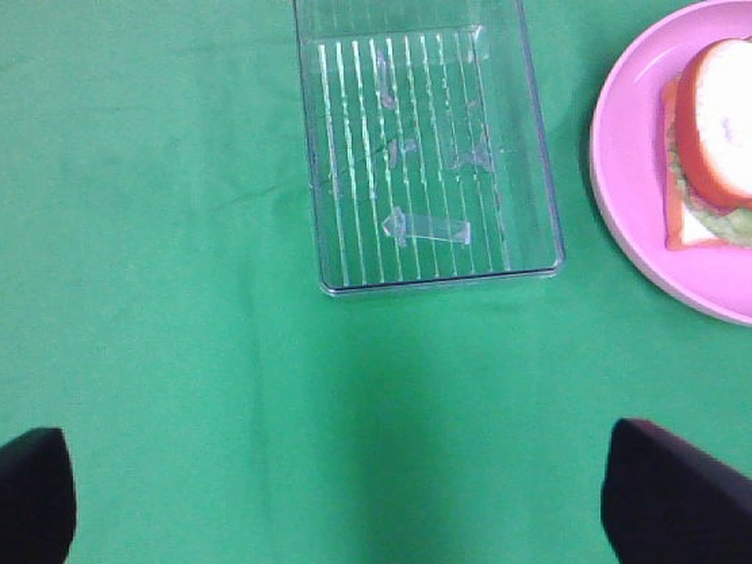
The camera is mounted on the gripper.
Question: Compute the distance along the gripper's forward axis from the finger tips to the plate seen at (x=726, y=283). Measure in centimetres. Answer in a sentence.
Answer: Ignoring sideways offset, the plate seen at (x=726, y=283) is ahead of the fingertips along the approach axis by 27.3 centimetres.

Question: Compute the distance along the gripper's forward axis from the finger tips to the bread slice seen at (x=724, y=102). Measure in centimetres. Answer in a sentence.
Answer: Ignoring sideways offset, the bread slice seen at (x=724, y=102) is ahead of the fingertips along the approach axis by 28.2 centimetres.

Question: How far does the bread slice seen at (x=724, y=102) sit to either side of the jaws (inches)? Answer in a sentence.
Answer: The sideways correction needed to align the end effector with the bread slice seen at (x=724, y=102) is 8.6 inches right.

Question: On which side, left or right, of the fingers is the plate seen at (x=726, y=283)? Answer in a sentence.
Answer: With respect to the fingers, the plate seen at (x=726, y=283) is located on the right.

